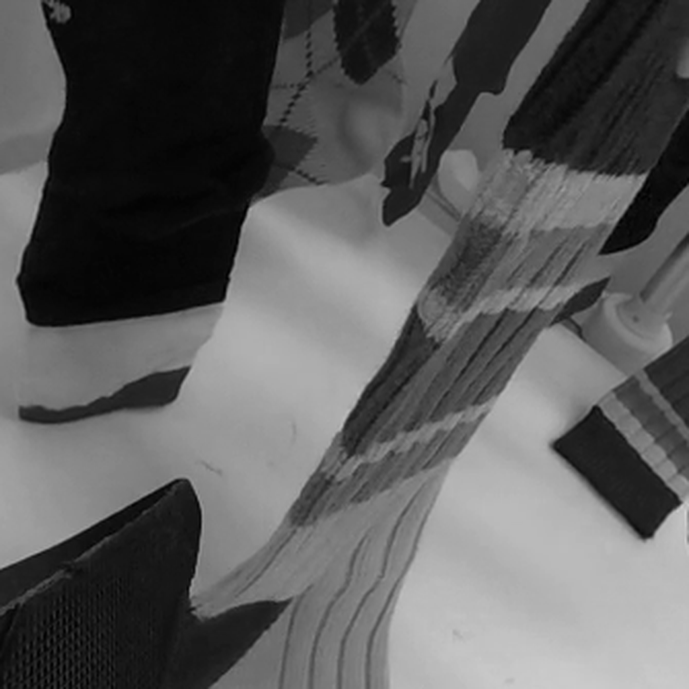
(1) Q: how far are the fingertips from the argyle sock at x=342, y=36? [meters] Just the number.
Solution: 0.251
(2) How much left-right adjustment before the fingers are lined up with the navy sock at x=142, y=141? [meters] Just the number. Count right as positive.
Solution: -0.081
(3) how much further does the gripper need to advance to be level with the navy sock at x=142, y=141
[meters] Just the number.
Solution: 0.110
